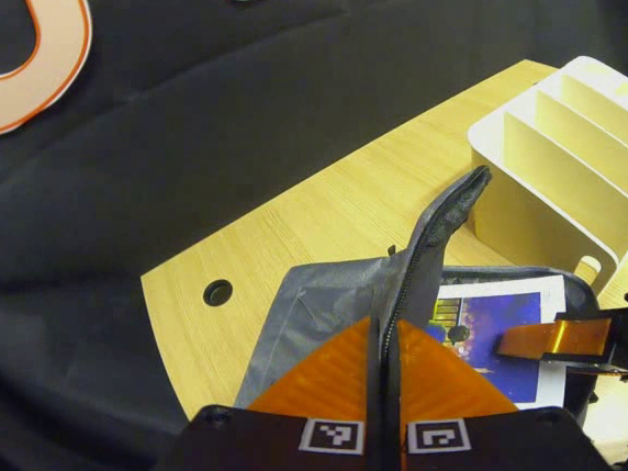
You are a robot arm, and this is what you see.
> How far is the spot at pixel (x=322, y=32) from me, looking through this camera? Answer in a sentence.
Measured from the camera, the spot at pixel (x=322, y=32) is 47.7cm away.
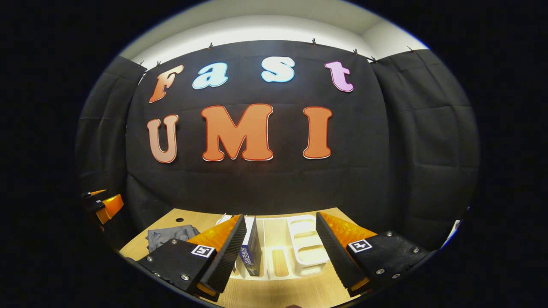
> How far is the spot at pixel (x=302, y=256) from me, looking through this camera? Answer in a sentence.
Measured from the camera, the spot at pixel (x=302, y=256) is 28.6cm away.
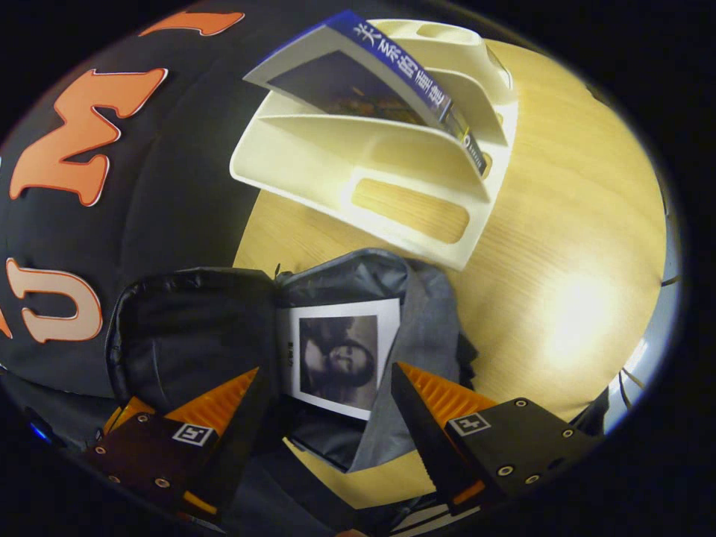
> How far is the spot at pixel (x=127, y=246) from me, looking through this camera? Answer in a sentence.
Measured from the camera, the spot at pixel (x=127, y=246) is 35.5cm away.
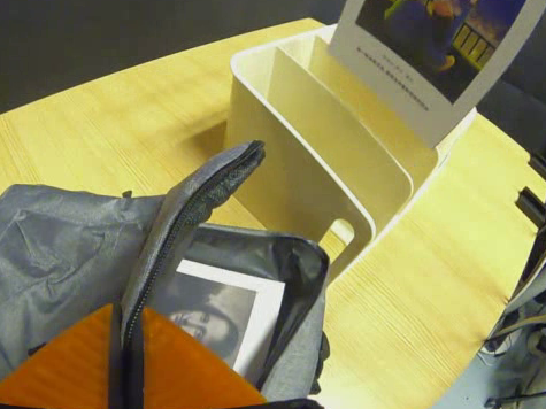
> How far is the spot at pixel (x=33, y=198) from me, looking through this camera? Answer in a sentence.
Measured from the camera, the spot at pixel (x=33, y=198) is 38.0cm away.
